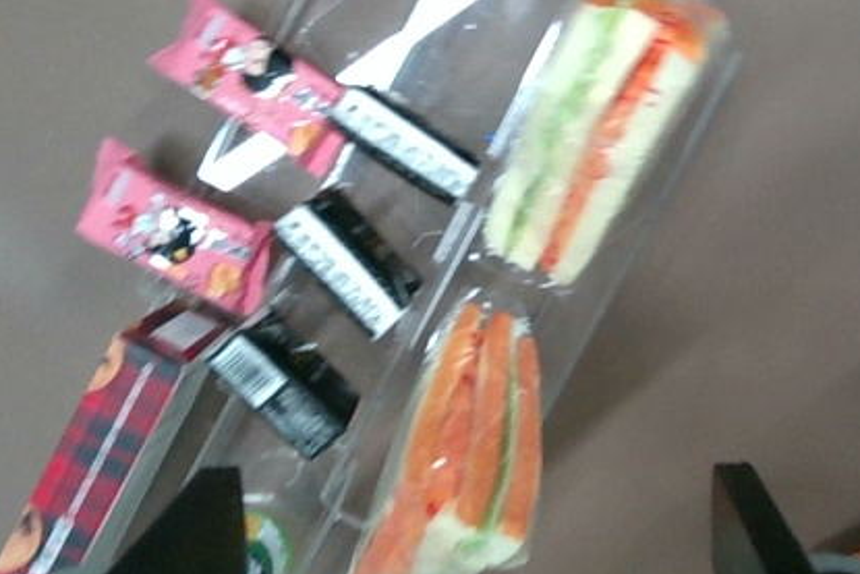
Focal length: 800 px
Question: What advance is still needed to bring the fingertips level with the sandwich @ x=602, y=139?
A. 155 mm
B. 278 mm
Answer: A

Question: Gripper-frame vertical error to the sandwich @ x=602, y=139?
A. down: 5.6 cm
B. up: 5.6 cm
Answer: B

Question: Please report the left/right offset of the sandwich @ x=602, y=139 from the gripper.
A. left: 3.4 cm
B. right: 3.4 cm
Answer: B

